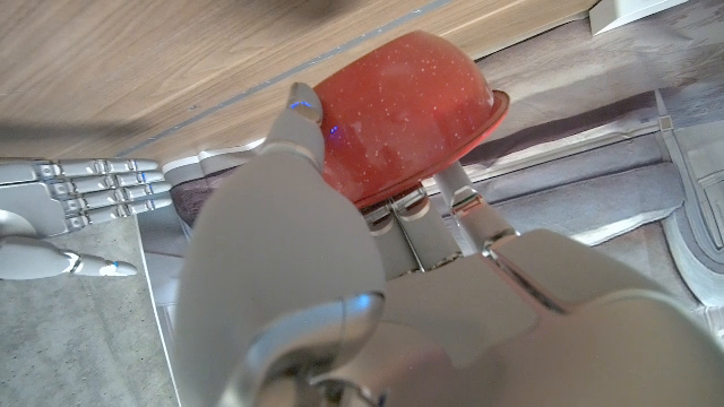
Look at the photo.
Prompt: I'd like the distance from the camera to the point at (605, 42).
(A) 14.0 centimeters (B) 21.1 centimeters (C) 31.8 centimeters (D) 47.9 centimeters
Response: D

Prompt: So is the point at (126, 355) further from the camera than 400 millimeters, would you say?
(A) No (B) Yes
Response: B

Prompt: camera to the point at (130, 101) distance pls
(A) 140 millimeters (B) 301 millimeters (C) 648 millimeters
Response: B

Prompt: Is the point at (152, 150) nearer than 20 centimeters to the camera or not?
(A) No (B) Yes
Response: A

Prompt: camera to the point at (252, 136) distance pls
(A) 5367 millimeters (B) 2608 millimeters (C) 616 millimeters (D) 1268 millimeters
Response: C

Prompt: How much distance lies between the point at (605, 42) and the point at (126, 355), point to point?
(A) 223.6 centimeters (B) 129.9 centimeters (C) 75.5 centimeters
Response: B

